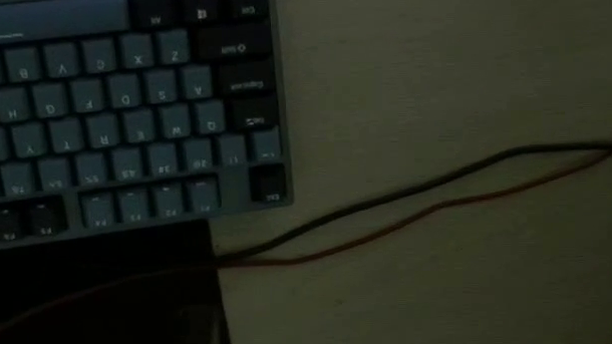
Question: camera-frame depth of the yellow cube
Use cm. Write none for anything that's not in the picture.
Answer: none

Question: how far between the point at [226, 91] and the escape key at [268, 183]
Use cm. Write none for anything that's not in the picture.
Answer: Roughly 5.6 cm

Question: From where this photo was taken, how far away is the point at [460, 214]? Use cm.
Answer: Roughly 48.8 cm

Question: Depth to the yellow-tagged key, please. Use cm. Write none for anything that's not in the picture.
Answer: none

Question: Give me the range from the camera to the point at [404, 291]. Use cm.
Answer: Roughly 49.7 cm

